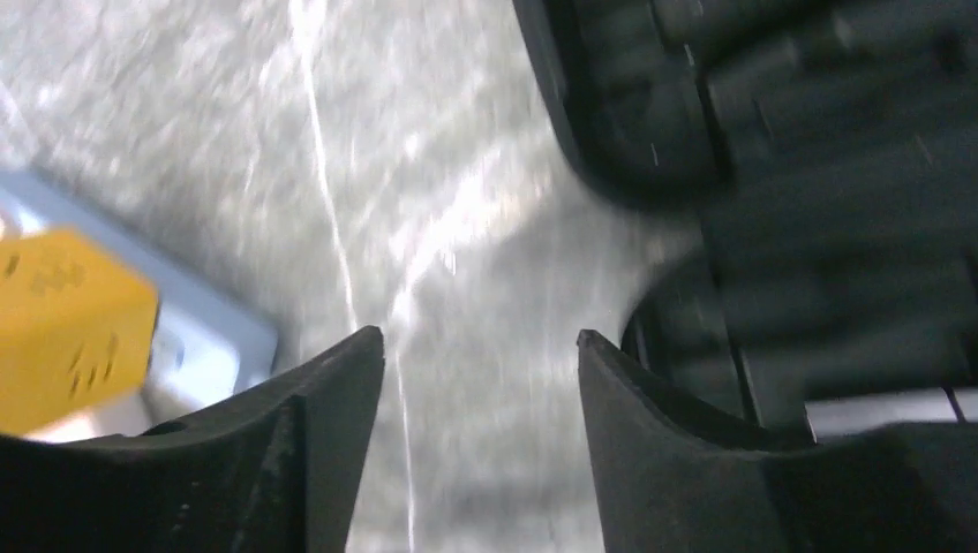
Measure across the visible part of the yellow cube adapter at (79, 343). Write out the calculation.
Actual span ~ 7.3 cm
Opposite edges: (79, 235), (79, 408)
Apparent span = 408 - 235 = 173 px
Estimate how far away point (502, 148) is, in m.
0.175
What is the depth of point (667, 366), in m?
0.152
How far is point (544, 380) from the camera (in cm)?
19.8
